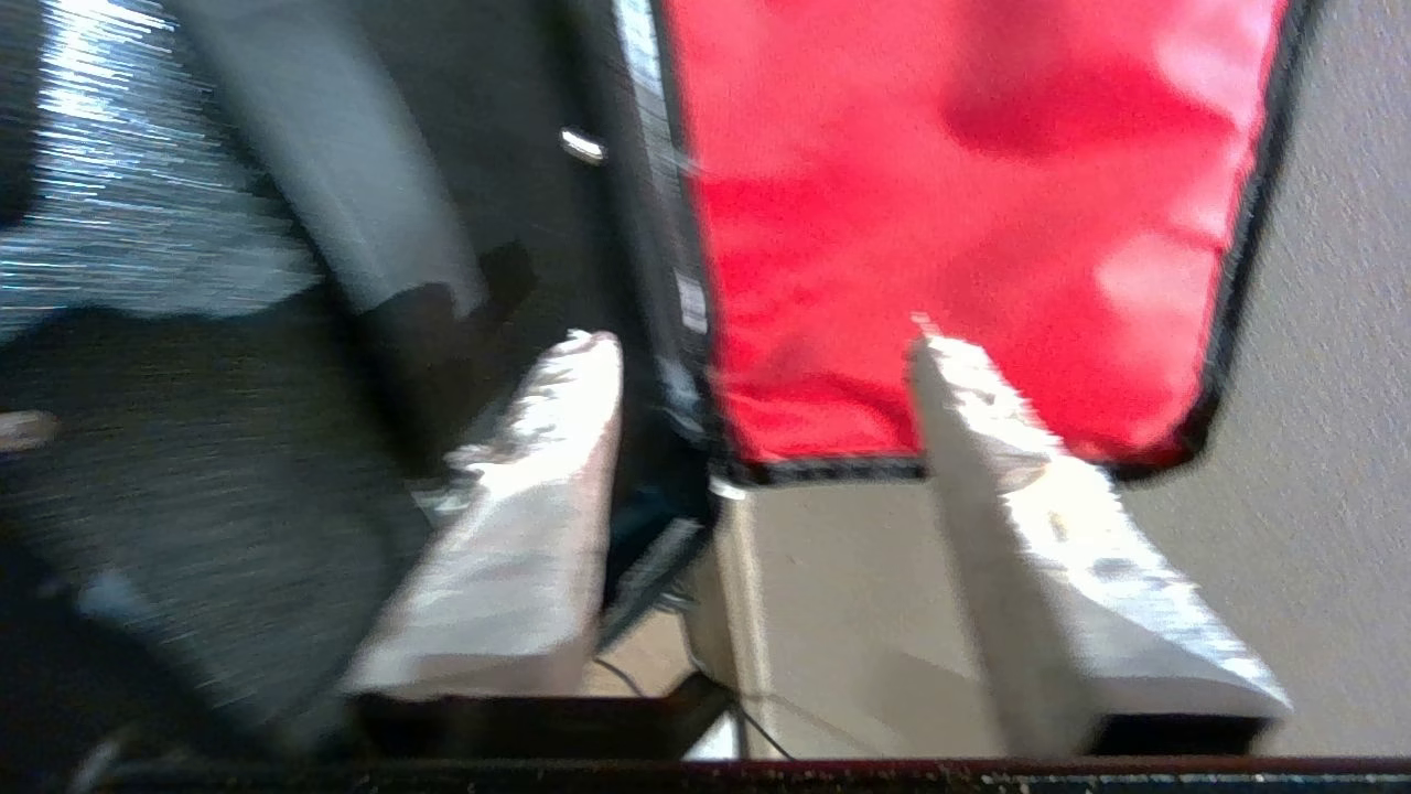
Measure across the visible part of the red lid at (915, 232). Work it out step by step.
True size ≈ 18.1 cm
Edges: (702, 232), (1232, 232)
Apparent size = 1232 − 702 = 530 px
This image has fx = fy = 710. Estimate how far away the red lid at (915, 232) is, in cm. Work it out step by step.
Distance from the camera = focal length × true size ÷ apparent size = 710 × 18.1 ÷ 530 = 24.2 cm
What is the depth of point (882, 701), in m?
0.530
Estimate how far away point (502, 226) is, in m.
0.225
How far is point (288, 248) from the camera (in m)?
0.181
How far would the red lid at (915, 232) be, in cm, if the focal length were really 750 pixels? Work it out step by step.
Distance from the camera = focal length × true size ÷ apparent size = 750 × 18.1 ÷ 530 = 25.6 cm
